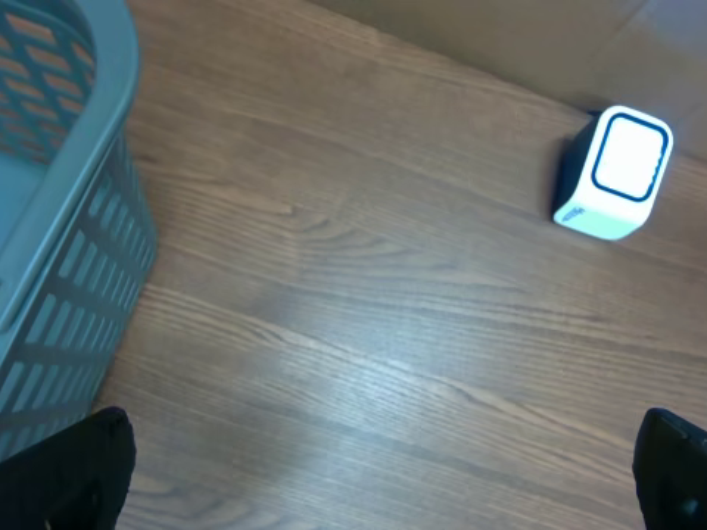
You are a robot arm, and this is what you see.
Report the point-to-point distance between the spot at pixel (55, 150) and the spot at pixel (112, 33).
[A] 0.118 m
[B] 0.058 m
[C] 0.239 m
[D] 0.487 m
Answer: C
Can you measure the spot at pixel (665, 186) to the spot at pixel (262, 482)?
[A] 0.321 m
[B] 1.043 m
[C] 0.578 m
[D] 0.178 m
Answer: C
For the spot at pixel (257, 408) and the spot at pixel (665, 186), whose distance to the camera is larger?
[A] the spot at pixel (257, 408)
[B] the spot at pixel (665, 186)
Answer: B
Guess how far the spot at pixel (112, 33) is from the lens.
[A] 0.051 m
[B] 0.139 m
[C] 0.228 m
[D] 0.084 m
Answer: C
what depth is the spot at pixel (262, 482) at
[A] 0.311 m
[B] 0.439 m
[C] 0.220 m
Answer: B
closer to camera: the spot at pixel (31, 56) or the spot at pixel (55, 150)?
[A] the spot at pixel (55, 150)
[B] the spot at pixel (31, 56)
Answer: B
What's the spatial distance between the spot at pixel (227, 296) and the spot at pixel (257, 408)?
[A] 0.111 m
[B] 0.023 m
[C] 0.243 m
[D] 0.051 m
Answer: A
